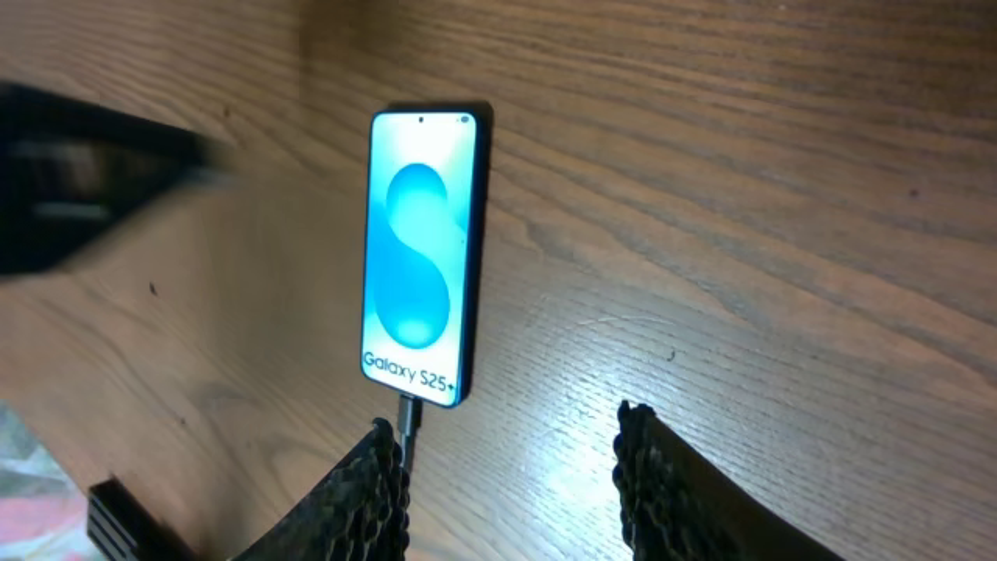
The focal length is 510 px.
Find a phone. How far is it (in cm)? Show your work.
Pixel: (430, 139)
Edges: (416, 396), (432, 105)
Span in the image = √((432 - 416)² + (396 - 105)²) = 291 px
Physical span ≈ 15.9 cm
Distance from the camera = focal length · physical span / span in the image = 510 · 15.9 / 291 = 27.9 cm
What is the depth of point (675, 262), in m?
0.214
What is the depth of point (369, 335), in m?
0.303
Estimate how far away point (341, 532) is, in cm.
6.1
